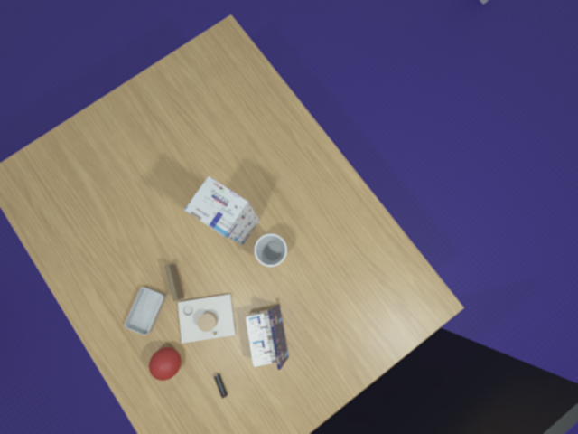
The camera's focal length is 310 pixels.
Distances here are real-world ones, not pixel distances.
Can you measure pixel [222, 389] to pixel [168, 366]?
132 millimetres.
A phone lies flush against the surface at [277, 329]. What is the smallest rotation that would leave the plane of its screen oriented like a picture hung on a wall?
15°.
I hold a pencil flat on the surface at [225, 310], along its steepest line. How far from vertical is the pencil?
90°.
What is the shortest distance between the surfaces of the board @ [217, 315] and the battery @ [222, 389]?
79 millimetres.
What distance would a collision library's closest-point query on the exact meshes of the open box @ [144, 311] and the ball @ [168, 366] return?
45 millimetres.
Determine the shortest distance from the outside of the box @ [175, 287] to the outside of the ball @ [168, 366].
101 millimetres.
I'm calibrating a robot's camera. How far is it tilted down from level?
81°.
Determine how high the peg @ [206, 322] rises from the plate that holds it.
26 millimetres.
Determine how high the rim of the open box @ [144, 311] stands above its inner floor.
20 millimetres.
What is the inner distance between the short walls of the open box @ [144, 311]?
94 millimetres.
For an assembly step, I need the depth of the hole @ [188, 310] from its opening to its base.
9 millimetres.
